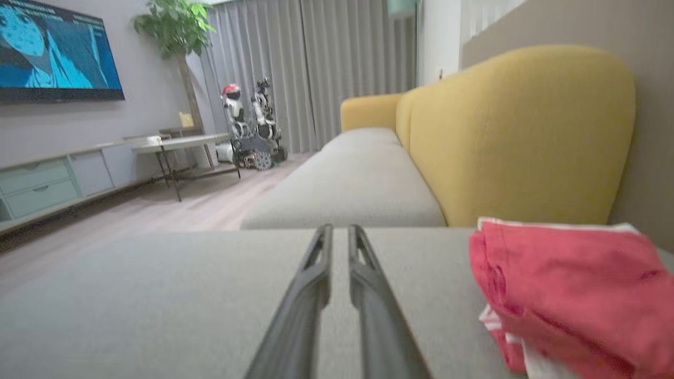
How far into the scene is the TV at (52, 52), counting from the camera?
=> 1.84 m.
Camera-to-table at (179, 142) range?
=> 1.99 m.
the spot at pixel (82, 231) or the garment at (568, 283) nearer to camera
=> The garment at (568, 283).
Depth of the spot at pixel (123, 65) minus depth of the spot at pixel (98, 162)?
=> 0.54 m.
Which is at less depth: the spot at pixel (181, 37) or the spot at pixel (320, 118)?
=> The spot at pixel (181, 37).
